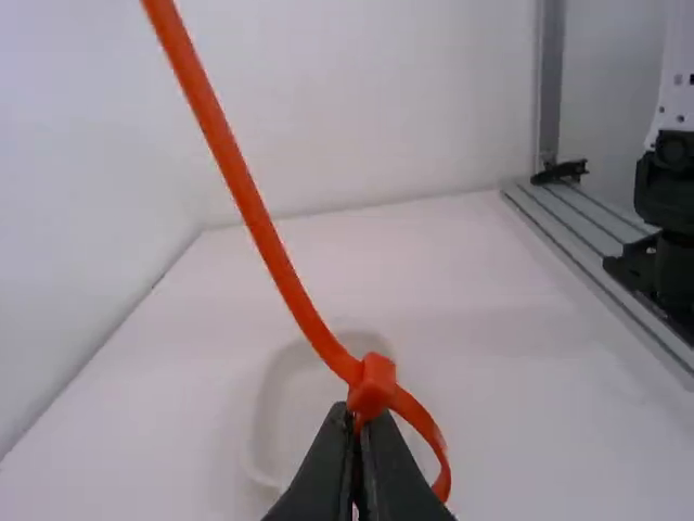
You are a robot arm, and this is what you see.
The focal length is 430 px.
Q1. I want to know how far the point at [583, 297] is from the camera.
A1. 51.9 cm.

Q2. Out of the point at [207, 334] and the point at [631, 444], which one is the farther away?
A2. The point at [207, 334].

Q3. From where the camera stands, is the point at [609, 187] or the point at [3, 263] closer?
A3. The point at [3, 263].

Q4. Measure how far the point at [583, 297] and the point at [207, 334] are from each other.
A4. 49.0 cm.

